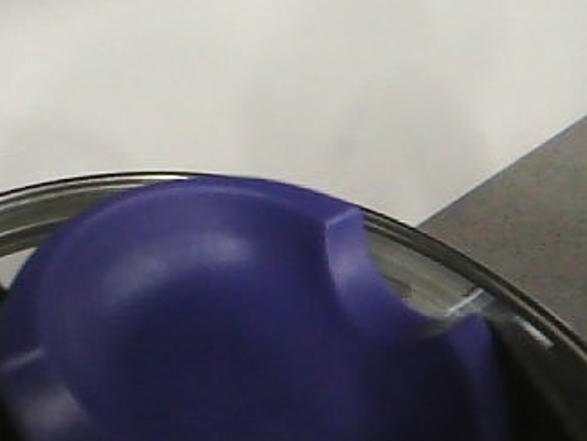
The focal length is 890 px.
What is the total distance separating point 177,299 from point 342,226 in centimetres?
2.6

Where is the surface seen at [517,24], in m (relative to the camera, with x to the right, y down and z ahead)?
(0.146, -0.128, 0.578)

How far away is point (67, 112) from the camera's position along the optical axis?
0.321 metres

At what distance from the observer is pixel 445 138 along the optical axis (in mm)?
576

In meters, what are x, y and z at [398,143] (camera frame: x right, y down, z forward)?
(0.062, -0.046, 0.531)

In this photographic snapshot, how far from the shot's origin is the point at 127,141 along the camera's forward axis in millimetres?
354

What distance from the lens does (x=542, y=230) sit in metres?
0.616

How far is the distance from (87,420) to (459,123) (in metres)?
0.508

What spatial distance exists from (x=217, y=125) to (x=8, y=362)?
0.994 ft

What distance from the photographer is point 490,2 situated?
0.536 m

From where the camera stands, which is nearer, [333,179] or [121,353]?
[121,353]

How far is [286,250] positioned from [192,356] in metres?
0.021

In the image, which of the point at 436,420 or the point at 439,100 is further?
the point at 439,100

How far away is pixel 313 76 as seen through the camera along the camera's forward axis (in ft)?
1.417

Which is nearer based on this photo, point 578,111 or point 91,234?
point 91,234

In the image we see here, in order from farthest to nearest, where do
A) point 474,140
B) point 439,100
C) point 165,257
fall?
point 474,140
point 439,100
point 165,257

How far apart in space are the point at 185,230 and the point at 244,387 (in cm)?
2.4

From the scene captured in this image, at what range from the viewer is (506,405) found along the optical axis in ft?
0.334

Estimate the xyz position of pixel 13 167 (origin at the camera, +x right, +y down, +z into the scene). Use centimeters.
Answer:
(-10.0, -1.9, 31.5)

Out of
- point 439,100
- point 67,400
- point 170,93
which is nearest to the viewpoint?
point 67,400

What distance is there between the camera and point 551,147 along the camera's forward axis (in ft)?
2.330

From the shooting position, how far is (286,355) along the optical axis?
0.391 ft

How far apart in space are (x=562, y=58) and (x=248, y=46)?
1.182 feet
